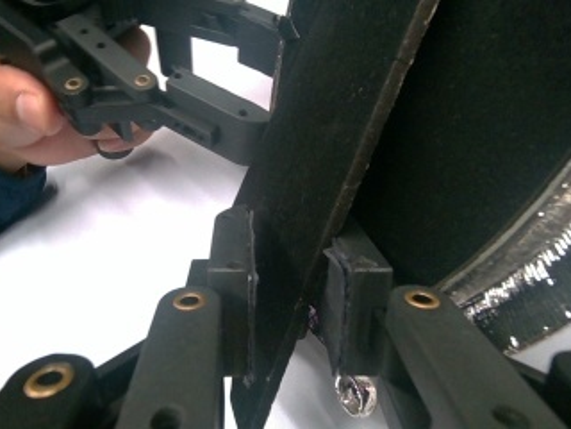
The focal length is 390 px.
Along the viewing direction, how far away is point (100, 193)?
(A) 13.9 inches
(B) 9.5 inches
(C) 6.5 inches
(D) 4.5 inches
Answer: (B) 9.5 inches
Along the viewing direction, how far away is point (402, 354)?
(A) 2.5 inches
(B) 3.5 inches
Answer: (A) 2.5 inches
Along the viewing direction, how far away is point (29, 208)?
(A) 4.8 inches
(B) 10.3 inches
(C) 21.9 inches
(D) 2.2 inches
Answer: (B) 10.3 inches
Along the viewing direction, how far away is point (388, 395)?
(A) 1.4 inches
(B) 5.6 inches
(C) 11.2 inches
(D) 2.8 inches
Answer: (D) 2.8 inches
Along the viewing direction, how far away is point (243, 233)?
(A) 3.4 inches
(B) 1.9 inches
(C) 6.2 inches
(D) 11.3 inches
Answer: (A) 3.4 inches
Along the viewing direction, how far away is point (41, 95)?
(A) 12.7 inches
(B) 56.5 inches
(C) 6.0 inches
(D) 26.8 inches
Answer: (C) 6.0 inches
